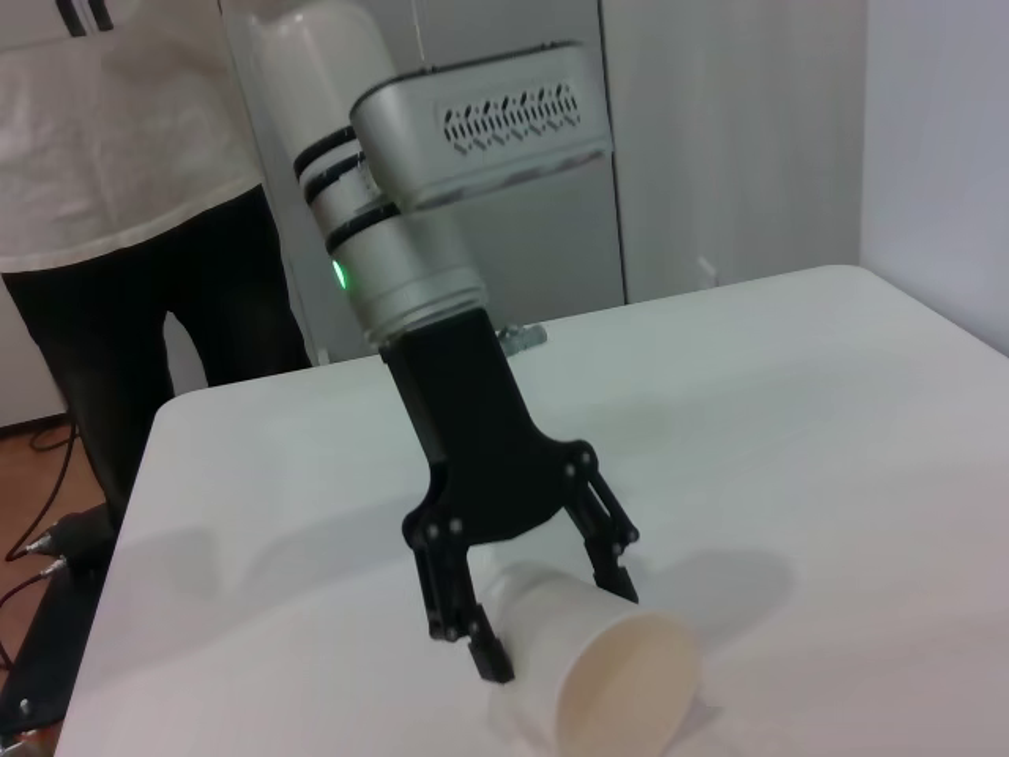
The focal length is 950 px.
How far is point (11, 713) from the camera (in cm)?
146.5
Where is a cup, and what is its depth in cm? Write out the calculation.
Pixel: (607, 669)
Edges: (511, 660), (699, 660)
Span in pixels = 699 - 511 = 188 px
Physical span ~ 7.3 cm
Depth = focal length * physical span / span in pixels = 950 * 7.3 / 188 = 36.9 cm
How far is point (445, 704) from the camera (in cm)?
45.4
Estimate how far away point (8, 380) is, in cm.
231.3
